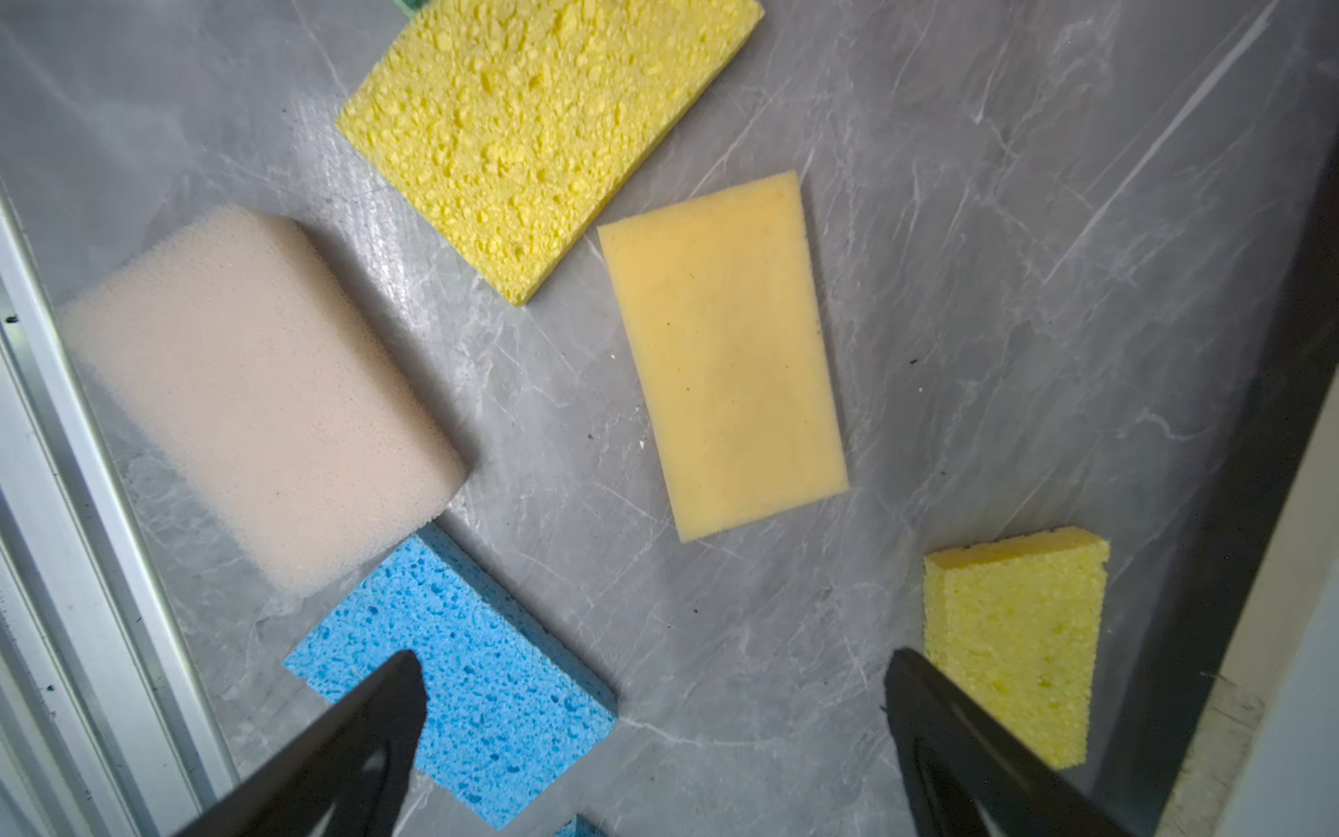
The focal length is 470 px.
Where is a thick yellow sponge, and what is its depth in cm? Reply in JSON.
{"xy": [1011, 594], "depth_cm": 21.7}
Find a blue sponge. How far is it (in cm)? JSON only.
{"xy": [523, 710], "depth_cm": 20.5}
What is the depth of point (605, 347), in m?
0.19
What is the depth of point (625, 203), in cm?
17.8
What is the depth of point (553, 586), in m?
0.21
